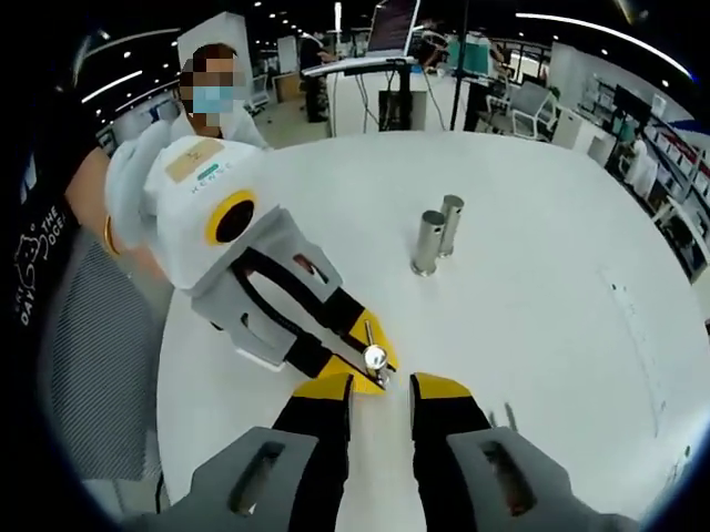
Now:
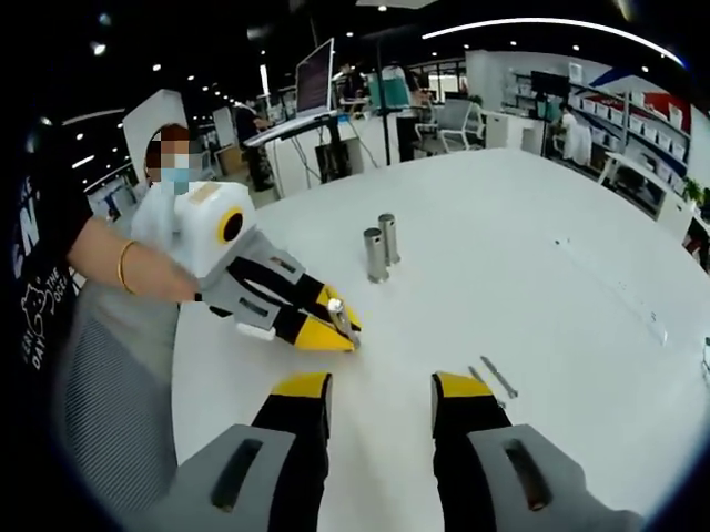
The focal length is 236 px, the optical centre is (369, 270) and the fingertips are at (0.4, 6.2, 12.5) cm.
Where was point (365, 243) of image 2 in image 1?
[421, 227]
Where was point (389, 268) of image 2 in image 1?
[438, 260]
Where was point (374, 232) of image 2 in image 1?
[436, 218]
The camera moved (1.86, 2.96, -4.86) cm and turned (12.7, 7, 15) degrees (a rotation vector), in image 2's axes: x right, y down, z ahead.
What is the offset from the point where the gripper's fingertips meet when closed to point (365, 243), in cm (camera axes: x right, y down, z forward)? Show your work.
Match in image 1: (421, 227)
Lens distortion: small
Corrected for the turn = (421, 227) rotated by (-12.7, -7, -15) degrees = (385, 272)
Shift in y = 272 − 243 = 29 px
Pixels from centre = 272 − 270 = 2 px
Depth = (focal length × move down − pixels from centre × move ahead) ÷ shift = (236 × 2.96 − 2 × (-4.86)) ÷ 29 = (698.56 − (-9.72)) ÷ 29 = 708.28 ÷ 29 = 24.4 cm
Right of the camera = (x − centre x) × depth ÷ focal length = (365 − 369) × 24.4 ÷ 236 = -0.4 cm
Down from the camera = (y − centre y) × depth ÷ focal length = (243 − 270) × 24.4 ÷ 236 = -2.8 cm
From the fingertips = (right, down, depth) − fingertips = (-0.4, -2.8, 24.4) − (0.4, 6.2, 12.5) = (-0.8, -9.0, 11.9) cm
Between the fingers? no
